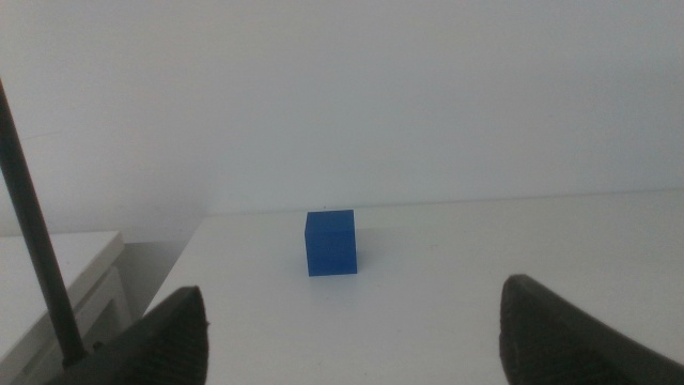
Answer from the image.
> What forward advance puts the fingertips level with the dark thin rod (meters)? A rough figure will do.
0.26 m.
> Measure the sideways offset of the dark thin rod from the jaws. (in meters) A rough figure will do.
0.25 m left.
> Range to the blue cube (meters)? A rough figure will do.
0.49 m.
